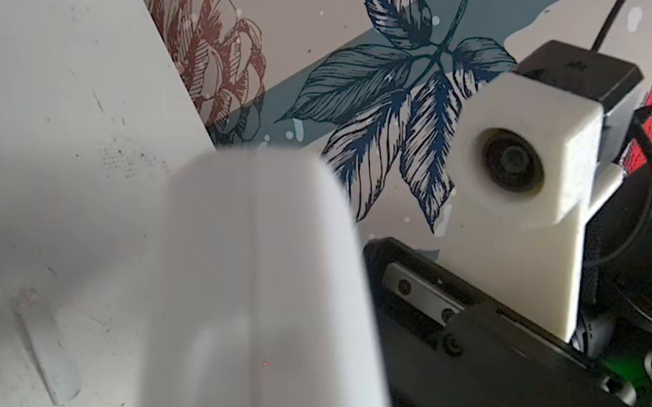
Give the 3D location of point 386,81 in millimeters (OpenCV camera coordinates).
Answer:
(71, -141, 731)

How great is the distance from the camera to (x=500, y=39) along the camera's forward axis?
699 mm

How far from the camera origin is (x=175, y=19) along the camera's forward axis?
76.5cm

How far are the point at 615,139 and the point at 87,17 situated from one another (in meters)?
0.519

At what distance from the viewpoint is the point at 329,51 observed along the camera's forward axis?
0.737 metres

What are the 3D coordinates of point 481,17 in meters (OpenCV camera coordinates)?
(0.177, -0.202, 0.699)

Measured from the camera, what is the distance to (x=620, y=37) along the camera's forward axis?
680 mm

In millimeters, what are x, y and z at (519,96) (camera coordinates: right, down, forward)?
(51, -26, 160)

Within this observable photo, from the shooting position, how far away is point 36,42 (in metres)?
0.448

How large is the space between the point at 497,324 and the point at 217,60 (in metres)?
0.649

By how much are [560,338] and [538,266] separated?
0.026 metres

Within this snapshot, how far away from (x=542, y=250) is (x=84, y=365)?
287 mm

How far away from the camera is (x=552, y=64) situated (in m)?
0.168

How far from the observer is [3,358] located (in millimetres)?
292

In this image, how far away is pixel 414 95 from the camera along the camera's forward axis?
72.9 cm

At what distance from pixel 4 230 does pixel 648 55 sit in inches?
26.42

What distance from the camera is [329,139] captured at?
759mm
